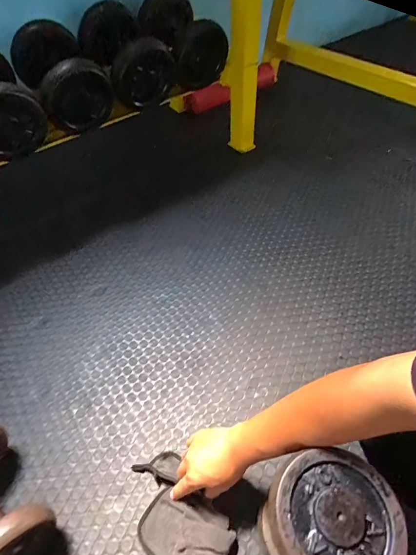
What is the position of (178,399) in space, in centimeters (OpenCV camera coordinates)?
(-5.9, 24.0, 67.5)

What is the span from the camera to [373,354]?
0.717 meters

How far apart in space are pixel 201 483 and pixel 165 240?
0.607 meters

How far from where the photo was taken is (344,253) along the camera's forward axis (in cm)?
88.2

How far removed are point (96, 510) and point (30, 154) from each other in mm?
780

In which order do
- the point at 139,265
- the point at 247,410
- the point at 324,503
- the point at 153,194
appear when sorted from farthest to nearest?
the point at 153,194
the point at 139,265
the point at 247,410
the point at 324,503

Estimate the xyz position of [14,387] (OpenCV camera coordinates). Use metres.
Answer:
(-0.400, 0.227, 0.698)

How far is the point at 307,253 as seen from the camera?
905mm

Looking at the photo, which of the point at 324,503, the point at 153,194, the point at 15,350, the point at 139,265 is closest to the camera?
the point at 324,503

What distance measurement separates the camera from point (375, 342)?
0.731m

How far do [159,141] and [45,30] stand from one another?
0.373m

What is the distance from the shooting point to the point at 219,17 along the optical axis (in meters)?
0.932

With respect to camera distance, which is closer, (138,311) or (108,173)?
(138,311)

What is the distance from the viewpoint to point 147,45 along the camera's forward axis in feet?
2.747

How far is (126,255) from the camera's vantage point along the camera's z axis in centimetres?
91.7

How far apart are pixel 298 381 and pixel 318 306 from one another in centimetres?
19.6

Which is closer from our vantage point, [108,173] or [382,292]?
[382,292]

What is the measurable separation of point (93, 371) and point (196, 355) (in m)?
0.219

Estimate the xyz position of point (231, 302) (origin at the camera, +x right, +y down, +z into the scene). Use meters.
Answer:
(0.055, 0.060, 0.812)

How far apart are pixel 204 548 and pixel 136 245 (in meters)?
0.680

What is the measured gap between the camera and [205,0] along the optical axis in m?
0.941

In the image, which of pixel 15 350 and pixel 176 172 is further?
pixel 176 172

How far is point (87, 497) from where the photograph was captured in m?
0.576
